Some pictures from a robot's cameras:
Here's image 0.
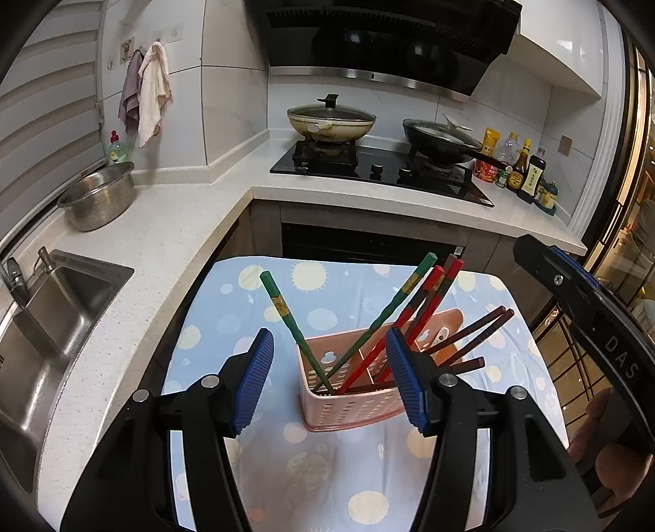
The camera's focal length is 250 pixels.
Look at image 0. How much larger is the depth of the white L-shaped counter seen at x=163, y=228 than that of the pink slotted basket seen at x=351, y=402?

10.8 inches.

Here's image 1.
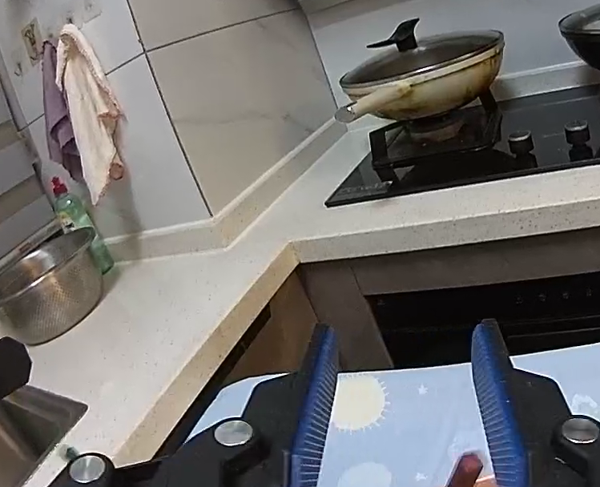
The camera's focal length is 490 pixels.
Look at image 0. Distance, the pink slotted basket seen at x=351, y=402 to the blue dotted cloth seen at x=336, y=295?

10.1 inches.

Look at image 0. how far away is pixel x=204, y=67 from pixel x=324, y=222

22.7 inches.

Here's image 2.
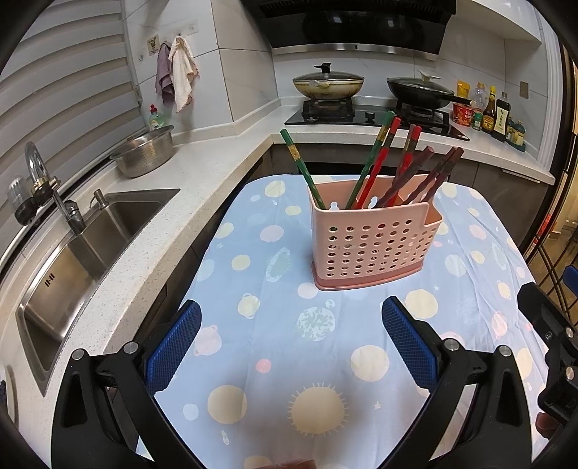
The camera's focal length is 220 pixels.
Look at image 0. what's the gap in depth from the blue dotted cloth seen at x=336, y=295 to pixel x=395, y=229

10.6 inches.

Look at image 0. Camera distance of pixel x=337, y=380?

10.6 inches.

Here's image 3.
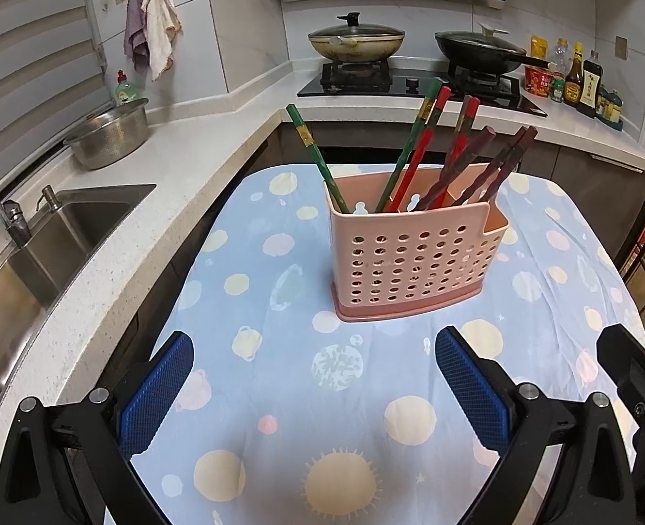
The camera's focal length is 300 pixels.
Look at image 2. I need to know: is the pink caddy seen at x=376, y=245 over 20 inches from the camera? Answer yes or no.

No.

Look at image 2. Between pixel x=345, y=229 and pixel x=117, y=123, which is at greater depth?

Pixel x=117, y=123.

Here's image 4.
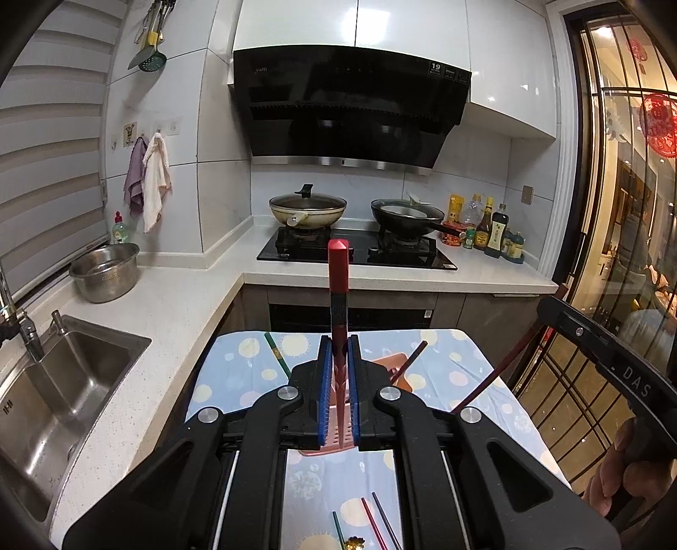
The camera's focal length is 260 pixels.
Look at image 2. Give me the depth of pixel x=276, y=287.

13.0 inches.

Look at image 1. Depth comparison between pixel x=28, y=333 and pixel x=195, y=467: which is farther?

Pixel x=28, y=333.

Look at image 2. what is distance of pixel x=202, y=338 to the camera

10.8 inches.

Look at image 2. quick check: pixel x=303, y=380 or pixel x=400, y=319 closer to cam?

Pixel x=400, y=319.

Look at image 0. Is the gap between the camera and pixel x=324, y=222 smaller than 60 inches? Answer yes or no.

Yes.

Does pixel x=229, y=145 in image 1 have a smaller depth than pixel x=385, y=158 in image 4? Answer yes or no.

Yes.

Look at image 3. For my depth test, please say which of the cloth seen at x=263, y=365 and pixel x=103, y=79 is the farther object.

Pixel x=103, y=79.

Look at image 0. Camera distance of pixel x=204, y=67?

17.7 inches.

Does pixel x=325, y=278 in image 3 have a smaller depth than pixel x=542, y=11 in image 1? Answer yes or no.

Yes.

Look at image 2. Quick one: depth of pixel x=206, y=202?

16.9 inches.

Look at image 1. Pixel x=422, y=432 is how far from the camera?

16.3 inches.

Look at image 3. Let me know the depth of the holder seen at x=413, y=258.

10.2 inches.

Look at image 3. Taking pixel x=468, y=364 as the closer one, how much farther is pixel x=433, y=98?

4.7 inches.

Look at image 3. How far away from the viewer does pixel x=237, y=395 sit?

10.6 inches.

